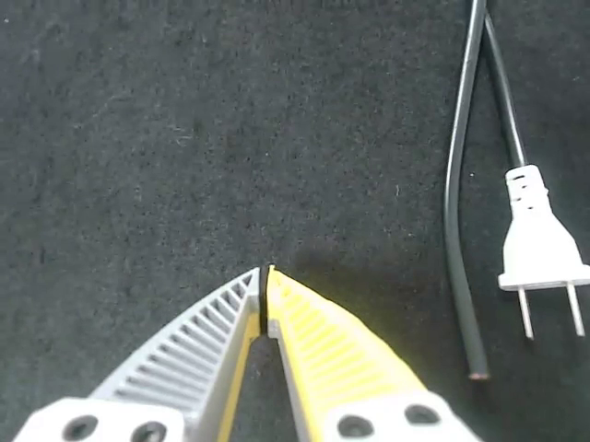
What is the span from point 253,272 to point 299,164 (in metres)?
0.04

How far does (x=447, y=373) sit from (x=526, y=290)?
37 mm

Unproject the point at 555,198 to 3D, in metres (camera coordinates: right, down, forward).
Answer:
(0.090, -0.006, 0.140)

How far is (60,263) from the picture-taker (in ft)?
0.48

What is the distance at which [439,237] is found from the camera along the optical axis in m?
0.14

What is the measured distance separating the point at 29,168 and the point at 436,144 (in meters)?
0.14

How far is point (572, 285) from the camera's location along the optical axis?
0.417 feet

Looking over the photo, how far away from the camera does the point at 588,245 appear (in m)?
0.14

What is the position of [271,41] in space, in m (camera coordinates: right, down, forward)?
(-0.005, -0.063, 0.153)

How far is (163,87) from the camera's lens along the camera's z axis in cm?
15.3

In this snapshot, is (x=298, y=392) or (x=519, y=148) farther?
(x=519, y=148)

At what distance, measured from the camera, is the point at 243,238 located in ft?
0.47

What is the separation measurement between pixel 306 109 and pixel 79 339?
4.36 inches

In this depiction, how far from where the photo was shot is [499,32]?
149 millimetres

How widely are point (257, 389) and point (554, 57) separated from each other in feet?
0.50

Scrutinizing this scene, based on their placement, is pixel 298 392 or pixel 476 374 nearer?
pixel 298 392

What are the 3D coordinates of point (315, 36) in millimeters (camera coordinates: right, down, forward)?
(11, -65, 152)

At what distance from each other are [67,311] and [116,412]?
3.40 inches

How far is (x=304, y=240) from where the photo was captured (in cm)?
14.3

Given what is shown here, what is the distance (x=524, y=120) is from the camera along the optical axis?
14.4cm

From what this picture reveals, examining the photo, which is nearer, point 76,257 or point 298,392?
point 298,392
